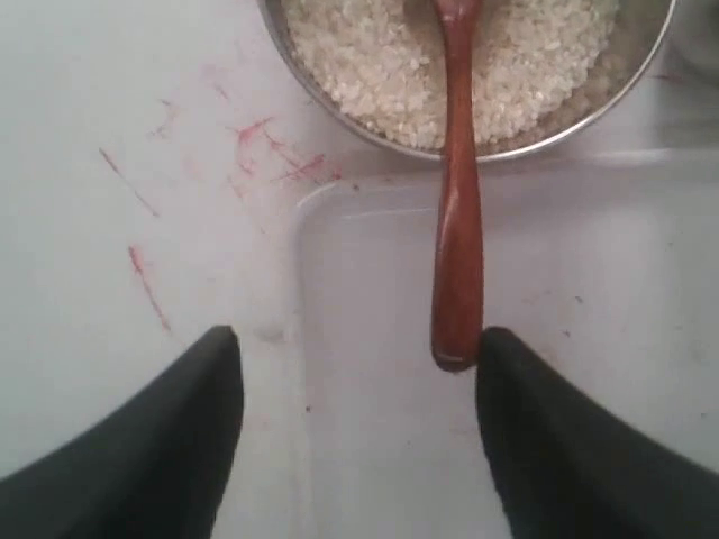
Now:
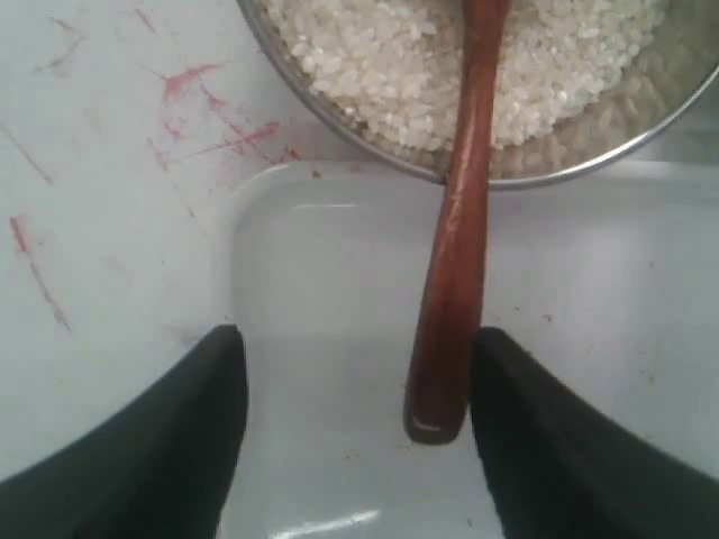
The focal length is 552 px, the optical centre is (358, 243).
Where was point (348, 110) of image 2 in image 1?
[369, 124]
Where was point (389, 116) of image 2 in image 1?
[400, 125]
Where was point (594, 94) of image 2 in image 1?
[567, 91]
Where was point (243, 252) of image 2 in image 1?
[304, 260]
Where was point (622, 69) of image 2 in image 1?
[588, 69]
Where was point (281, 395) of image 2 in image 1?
[346, 383]
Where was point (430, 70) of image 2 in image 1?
[429, 88]
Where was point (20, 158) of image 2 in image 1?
[137, 201]
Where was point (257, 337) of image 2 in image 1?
[322, 332]
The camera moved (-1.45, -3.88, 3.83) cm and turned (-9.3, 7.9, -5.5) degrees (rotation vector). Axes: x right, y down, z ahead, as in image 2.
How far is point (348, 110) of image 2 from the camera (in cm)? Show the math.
In image 1: (369, 124)
Lens distortion: small
Corrected for the turn = (369, 124) rotated by (9.3, -7.9, 5.5) degrees = (308, 23)
Disparity in y = 23 - 110 = -87 px
Pixels from centre = 23 - 243 = -220 px
Depth = (focal length * move down - pixels from centre * move ahead) / disparity = (552 * (-3.88) - (-220) * 3.83) / (-87) = (-2141.76 - (-842.6)) / (-87) = -1299.16 / (-87) = 14.9 cm
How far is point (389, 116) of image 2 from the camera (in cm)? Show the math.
In image 1: (400, 125)
Lens distortion: small
Corrected for the turn = (400, 125) rotated by (9.3, -7.9, 5.5) degrees = (340, 29)
Disparity in y = 29 - 116 = -87 px
Pixels from centre = 29 - 243 = -214 px
Depth = (focal length * move down - pixels from centre * move ahead) / disparity = (552 * (-3.88) - (-214) * 3.83) / (-87) = (-2141.76 - (-819.62)) / (-87) = -1322.14 / (-87) = 15.2 cm
